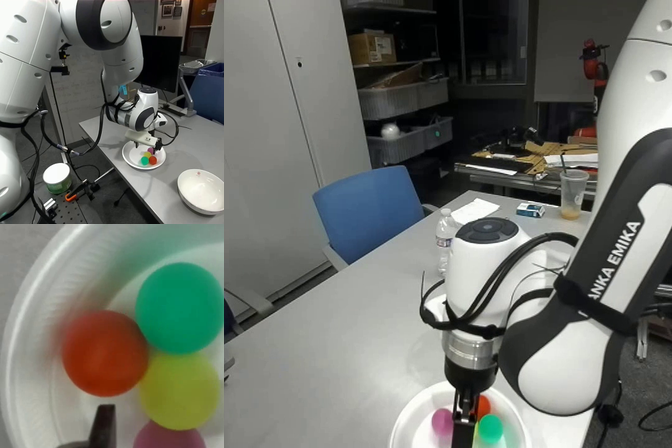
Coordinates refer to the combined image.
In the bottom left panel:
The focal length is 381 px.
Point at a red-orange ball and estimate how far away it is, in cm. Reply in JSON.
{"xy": [105, 352], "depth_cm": 15.9}
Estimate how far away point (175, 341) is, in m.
0.160
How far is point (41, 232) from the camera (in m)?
0.172
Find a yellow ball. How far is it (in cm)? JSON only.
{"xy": [179, 390], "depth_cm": 17.1}
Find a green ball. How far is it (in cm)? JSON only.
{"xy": [181, 308], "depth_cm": 15.4}
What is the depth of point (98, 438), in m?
0.128
